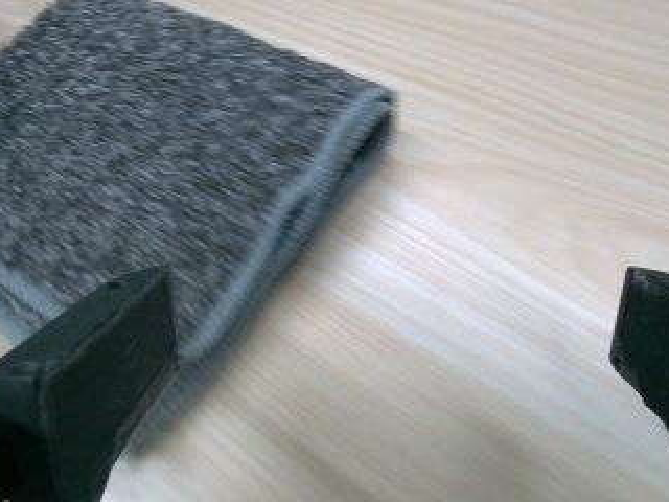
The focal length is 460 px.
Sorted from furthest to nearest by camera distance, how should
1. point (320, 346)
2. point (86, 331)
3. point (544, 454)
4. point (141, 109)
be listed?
1. point (141, 109)
2. point (320, 346)
3. point (544, 454)
4. point (86, 331)

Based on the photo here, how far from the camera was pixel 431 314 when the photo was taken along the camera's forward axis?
0.137 meters

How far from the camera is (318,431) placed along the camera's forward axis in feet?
0.401

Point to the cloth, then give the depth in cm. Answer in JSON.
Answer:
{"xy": [122, 157], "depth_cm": 15.2}

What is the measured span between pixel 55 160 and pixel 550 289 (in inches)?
6.57

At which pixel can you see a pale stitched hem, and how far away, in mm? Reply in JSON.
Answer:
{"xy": [300, 210], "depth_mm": 136}

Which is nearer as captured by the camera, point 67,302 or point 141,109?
point 67,302

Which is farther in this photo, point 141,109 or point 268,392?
point 141,109

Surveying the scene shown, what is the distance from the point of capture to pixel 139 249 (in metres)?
0.136

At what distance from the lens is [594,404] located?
4.72 inches

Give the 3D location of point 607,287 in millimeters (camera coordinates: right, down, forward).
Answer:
(85, 11, 138)

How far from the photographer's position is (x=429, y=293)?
0.141 meters

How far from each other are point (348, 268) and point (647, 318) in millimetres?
87

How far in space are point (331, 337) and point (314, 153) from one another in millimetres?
56

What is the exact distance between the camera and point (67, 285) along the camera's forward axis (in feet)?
0.435

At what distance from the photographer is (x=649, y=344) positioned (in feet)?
0.258

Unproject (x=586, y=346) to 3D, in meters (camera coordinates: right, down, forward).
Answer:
(0.073, 0.028, 0.128)

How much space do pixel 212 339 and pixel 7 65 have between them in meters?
0.142

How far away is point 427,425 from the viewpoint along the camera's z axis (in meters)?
0.121
